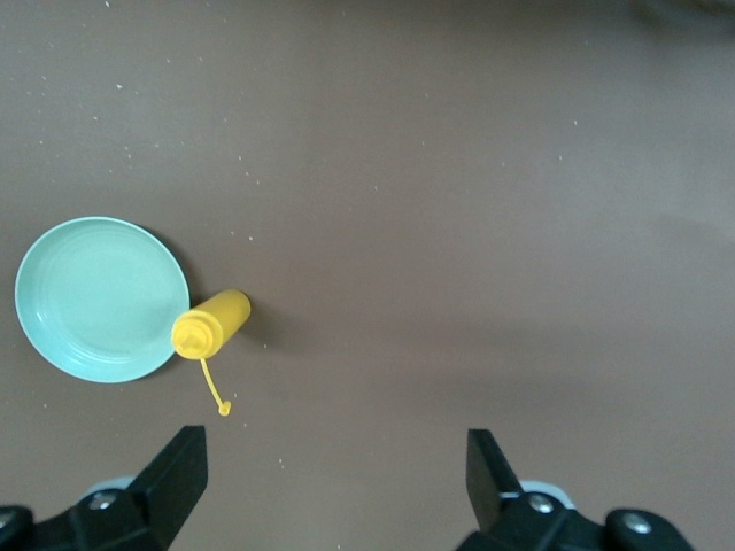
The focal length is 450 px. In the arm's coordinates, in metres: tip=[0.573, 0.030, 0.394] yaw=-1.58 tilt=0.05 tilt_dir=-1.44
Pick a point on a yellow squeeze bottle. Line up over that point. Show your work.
Yellow squeeze bottle: at (208, 326)
Where the gripper would land: (342, 291)
Gap right in the image ≈ -0.124 m
Gap up in the image ≈ -0.011 m
Image right, in the arm's axes = (cos(yaw), sin(yaw)) = (cos(-1.58), sin(-1.58)) = (-0.009, -1.000)
Image up, in the arm's axes = (-sin(yaw), cos(yaw)) = (1.000, -0.009)
Move = gap right · image right + gap up · image up = -0.124 · (-0.009, -1.000) + (-0.011) · (1.000, -0.009) = (-0.010, 0.124) m
New position = tip + move = (0.573, 0.030) + (-0.010, 0.124) = (0.563, 0.154) m
Distance to move = √((-0.010)² + 0.124²) = 0.124 m
Lined up to begin with (within 0.02 m)? 0.124 ≥ 0.02, so no
